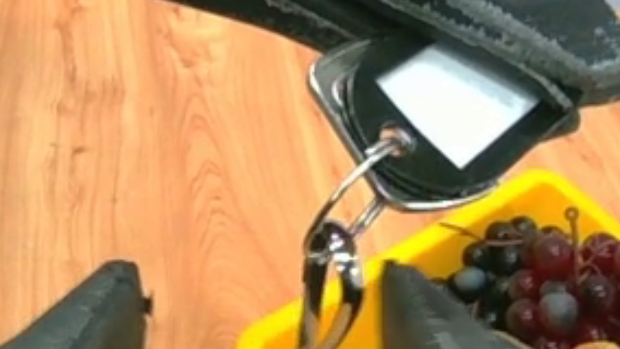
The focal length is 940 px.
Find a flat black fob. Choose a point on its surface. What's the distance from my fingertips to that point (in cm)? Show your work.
Where the fingertips would meet: pixel (230, 291), depth ≈ 14.9 cm
Flat black fob: pixel (444, 107), depth ≈ 11.2 cm
Forward = object depth - fingertip depth = 11.2 - 14.9 = -3.7 cm
Right of the fingertips ≈ 2.7 cm
Down from the fingertips ≈ -2.6 cm
Distance = √(forward² + right² + down²) = √((-3.7)² + 2.7² + (-2.6)²) = 5.3 cm
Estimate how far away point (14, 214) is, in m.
0.520
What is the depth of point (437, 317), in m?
0.116
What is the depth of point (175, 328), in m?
0.490
